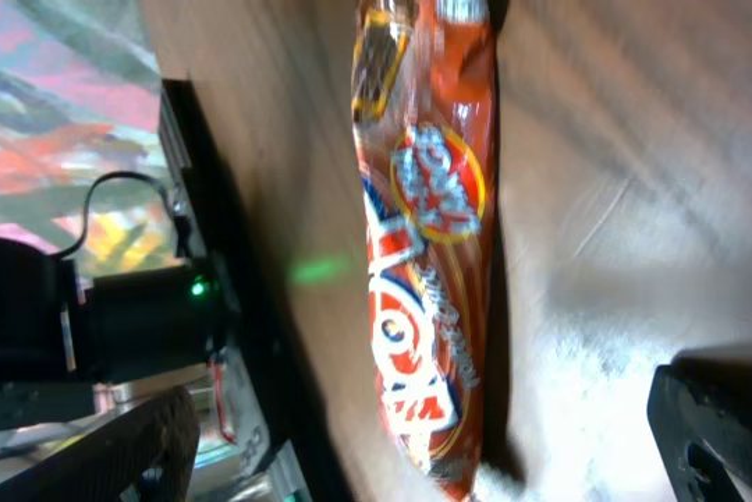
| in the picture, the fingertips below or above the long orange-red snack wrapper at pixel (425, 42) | below |
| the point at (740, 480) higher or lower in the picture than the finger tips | lower |
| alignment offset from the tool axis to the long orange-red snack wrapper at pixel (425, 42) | right 0.003 m, then up 0.071 m |
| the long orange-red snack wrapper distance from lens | 0.119 m |
